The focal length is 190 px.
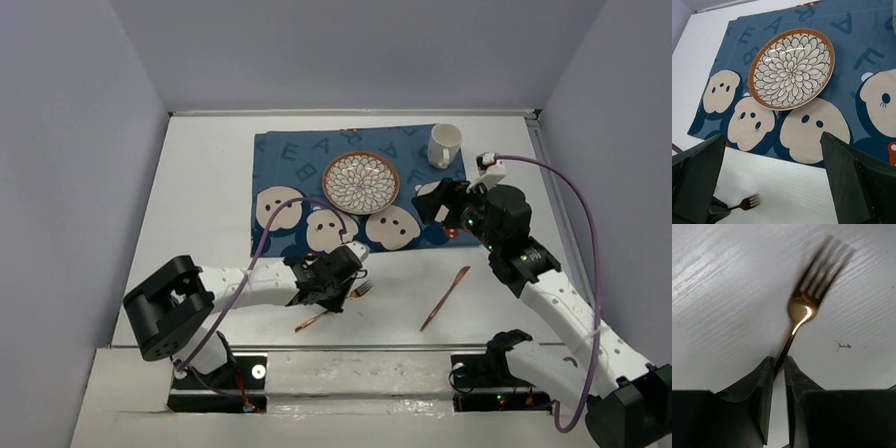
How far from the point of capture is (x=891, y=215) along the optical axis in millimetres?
62

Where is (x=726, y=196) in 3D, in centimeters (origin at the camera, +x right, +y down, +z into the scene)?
(-12.6, 18.7, 40.1)

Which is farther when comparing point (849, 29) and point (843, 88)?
point (849, 29)

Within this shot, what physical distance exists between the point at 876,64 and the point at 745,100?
304mm

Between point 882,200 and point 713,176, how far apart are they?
0.327ft

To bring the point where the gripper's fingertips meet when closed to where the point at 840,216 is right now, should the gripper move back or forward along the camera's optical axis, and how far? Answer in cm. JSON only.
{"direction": "back", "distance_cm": 4.3}

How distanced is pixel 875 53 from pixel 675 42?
779 mm

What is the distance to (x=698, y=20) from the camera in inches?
29.04

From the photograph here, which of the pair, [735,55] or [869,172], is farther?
[735,55]

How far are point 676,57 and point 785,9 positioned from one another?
46.7cm

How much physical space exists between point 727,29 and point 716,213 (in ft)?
1.822

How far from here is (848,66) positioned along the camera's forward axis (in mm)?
379

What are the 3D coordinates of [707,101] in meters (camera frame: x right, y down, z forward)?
(-0.225, -0.032, 0.536)

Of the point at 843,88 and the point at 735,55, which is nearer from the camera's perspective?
the point at 843,88

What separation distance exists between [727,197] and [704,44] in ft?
1.730

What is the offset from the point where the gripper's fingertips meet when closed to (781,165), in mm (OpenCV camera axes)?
(4, 87, 222)

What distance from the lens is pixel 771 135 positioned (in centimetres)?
40.3

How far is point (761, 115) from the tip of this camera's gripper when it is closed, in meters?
0.288

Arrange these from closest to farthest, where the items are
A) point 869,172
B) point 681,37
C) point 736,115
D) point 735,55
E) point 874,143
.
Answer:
point 869,172, point 874,143, point 736,115, point 735,55, point 681,37

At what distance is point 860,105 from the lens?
34.2cm

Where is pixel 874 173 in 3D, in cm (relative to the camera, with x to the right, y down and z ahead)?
(3.5, 2.4, 7.1)

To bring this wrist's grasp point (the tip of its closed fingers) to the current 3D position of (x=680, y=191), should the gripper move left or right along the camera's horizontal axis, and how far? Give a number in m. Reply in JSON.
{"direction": "left", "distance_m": 0.038}

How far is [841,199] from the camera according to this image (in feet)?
0.343

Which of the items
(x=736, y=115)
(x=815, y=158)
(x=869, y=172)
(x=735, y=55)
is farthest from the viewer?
(x=735, y=55)

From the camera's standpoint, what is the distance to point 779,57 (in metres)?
0.460

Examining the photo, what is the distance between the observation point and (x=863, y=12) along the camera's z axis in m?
0.409

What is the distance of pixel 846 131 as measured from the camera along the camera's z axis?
0.337 metres
